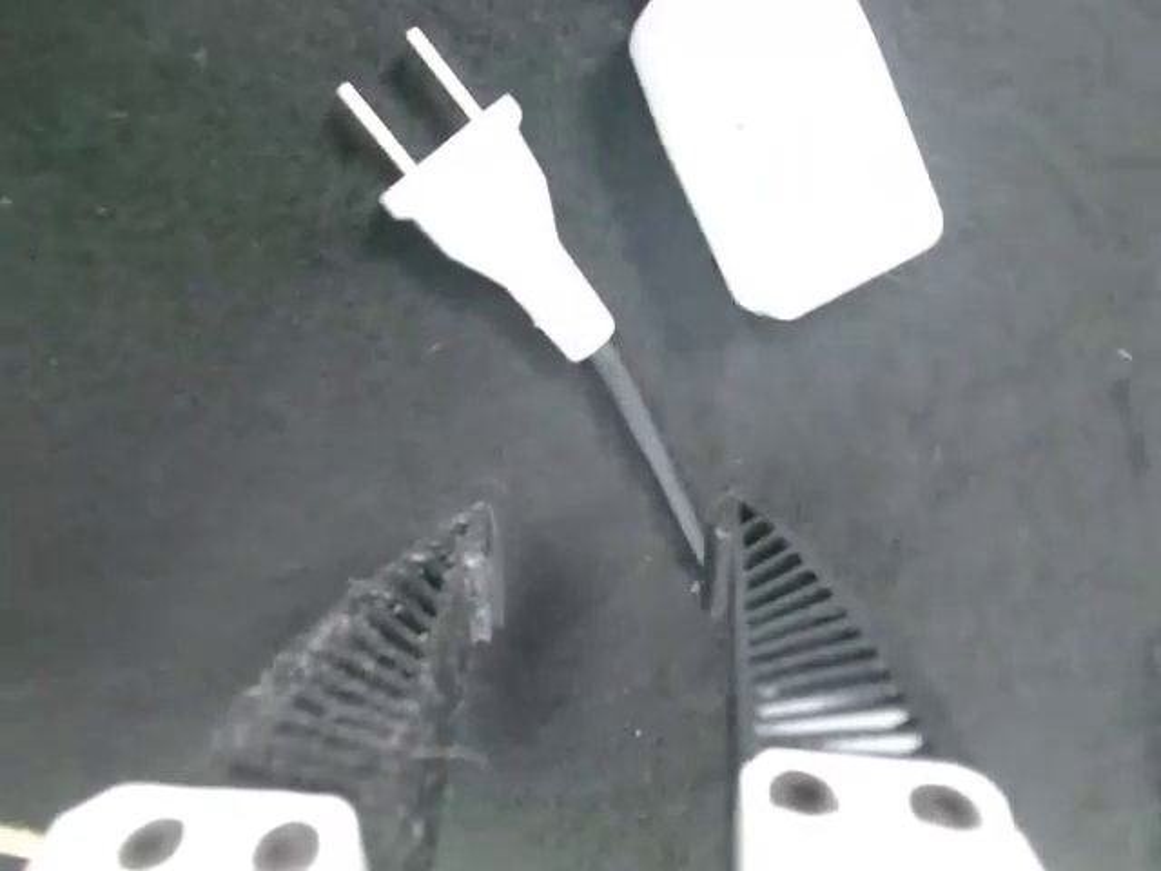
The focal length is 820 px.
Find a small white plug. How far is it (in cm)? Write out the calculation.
Position in the image: (478, 198)
Opposite edges: (421, 227), (543, 174)
Size in pixels = √((543 − 421)² + (227 − 174)²) = 133 px
True size ≈ 2.0 cm
Distance from the camera = focal length × true size / size in pixels = 820 × 2.0 / 133 = 12.3 cm
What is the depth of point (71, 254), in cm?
12.6
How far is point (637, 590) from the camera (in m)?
0.157
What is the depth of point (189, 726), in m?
0.151
